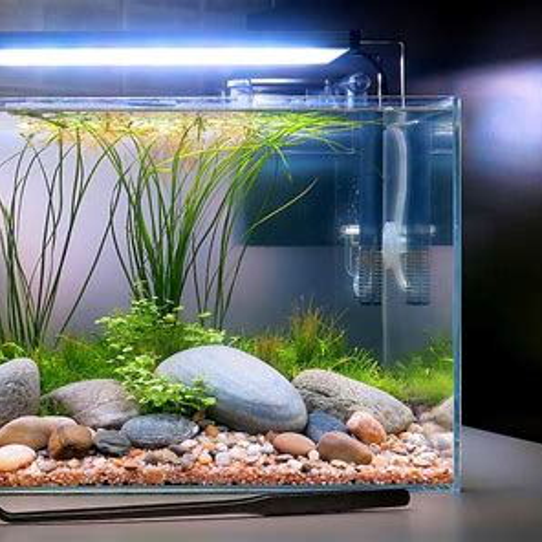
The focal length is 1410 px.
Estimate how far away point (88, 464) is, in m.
0.952
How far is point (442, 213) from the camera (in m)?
0.972
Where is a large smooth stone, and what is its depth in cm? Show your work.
Location: (240, 389)
Opposite edges: (171, 356), (306, 423)
Apparent size = √((306 − 171)² + (423 − 356)²) = 151 px
Physical size ≈ 10.4 cm
Distance from the camera = focal length × physical size ÷ apparent size = 1410 × 10.4 ÷ 151 = 97.1 cm
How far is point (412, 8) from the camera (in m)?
1.230
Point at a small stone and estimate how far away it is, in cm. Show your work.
Location: (96, 403)
Opposite edges: (46, 396), (138, 409)
Apparent size = √((138 − 46)² + (409 − 396)²) = 93 px
Physical size ≈ 6.4 cm
Distance from the camera = focal length × physical size ÷ apparent size = 1410 × 6.4 ÷ 93 = 97.0 cm
